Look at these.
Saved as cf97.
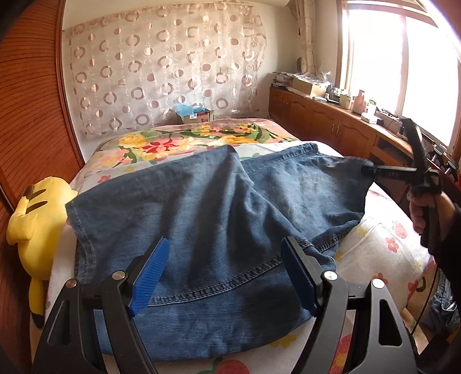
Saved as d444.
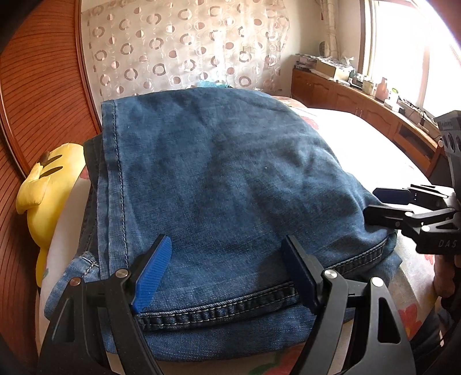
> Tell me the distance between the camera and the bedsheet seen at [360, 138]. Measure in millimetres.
295 millimeters
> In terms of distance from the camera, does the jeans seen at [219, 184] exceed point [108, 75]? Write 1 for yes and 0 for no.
0
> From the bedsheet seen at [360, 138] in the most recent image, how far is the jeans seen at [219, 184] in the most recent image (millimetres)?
363 millimeters
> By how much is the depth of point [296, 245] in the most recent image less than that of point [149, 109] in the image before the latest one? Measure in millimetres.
1676 millimeters
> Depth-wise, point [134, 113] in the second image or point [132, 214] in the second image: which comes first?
Point [132, 214] in the second image
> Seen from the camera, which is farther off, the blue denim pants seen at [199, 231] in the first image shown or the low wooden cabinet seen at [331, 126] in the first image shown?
The low wooden cabinet
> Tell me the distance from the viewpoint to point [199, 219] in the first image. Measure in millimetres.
209 millimeters
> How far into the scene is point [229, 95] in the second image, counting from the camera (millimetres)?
183 millimeters
